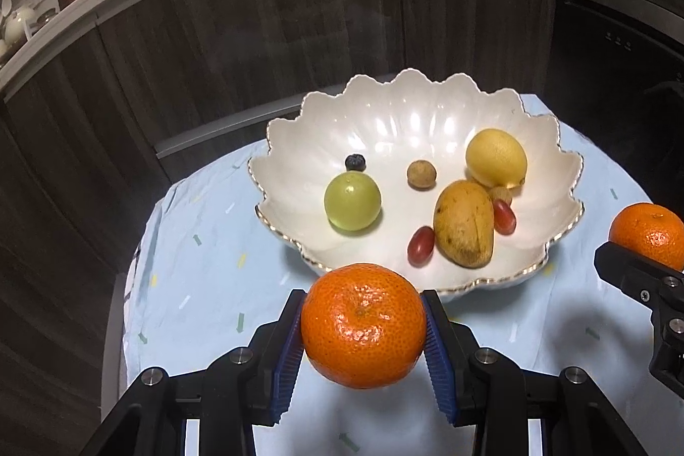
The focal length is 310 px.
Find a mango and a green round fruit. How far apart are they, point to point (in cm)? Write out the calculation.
Mango: pixel (464, 223), depth ~ 22.0 cm
Green round fruit: pixel (353, 201), depth ~ 24.2 cm
Difference in the image plane ~ 8.4 cm
Depth difference = 24.2 - 22.0 = 2.2 cm
Distance = sqrt(difference in the image plane**2 + depth difference**2) = sqrt(8.4**2 + 2.2**2) = 8.7 cm
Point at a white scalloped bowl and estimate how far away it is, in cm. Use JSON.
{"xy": [417, 103], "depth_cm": 34.2}
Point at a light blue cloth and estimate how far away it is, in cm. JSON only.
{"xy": [204, 269], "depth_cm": 25.5}
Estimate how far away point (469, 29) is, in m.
0.574
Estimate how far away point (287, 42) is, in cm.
51.0
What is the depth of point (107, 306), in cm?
67.3
